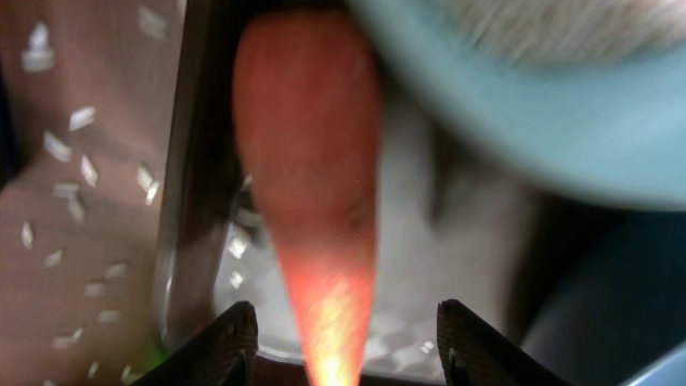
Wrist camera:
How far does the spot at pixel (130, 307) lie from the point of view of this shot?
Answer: The camera is 12.3 cm from the spot at pixel (130, 307).
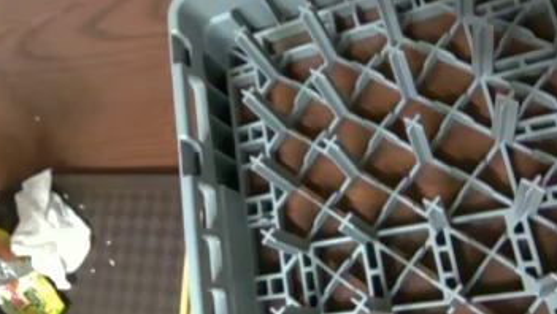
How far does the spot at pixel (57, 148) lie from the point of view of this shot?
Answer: The camera is 56.0 cm from the spot at pixel (57, 148).
